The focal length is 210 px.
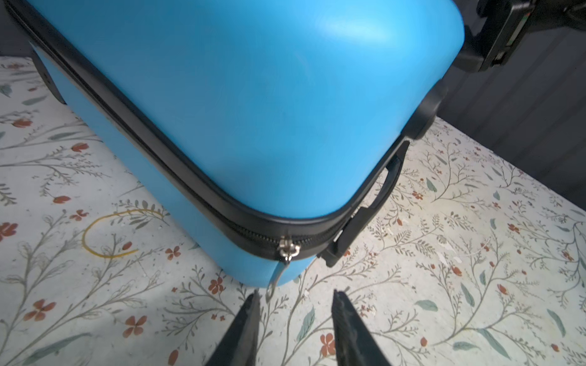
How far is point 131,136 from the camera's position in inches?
4.91

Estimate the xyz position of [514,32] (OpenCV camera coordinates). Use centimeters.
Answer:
(23.4, -14.9, 22.0)

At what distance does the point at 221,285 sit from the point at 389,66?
0.625 ft

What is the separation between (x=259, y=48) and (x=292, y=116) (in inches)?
0.76

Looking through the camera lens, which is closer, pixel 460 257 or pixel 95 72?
pixel 95 72

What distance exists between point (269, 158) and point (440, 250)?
290 millimetres

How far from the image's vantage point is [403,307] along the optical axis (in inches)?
8.17

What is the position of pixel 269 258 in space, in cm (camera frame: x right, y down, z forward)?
(-1.2, 3.6, 10.7)

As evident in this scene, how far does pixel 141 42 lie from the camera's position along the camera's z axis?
0.081 m

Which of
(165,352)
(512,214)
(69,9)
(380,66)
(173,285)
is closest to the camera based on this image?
(380,66)

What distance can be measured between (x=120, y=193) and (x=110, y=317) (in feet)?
0.377

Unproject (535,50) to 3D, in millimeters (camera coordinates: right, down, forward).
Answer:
(558, -284, 476)

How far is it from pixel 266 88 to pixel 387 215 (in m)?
0.274

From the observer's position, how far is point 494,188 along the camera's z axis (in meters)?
0.407

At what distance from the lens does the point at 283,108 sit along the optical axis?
64 mm

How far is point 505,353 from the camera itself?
199mm

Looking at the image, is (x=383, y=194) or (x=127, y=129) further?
(x=383, y=194)

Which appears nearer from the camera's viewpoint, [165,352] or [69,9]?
[69,9]

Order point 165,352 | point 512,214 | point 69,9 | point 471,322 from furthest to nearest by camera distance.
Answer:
point 512,214 → point 471,322 → point 165,352 → point 69,9

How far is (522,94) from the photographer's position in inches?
19.98

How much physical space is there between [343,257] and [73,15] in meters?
0.257

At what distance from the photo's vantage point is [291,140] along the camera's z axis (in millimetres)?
70

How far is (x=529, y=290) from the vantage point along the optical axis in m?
0.258
